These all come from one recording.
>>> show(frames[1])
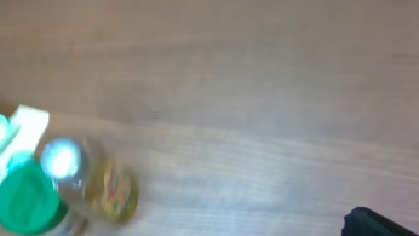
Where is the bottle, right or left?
left
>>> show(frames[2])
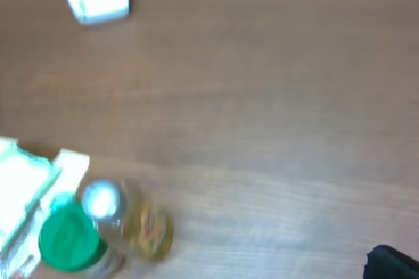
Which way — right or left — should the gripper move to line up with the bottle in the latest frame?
left
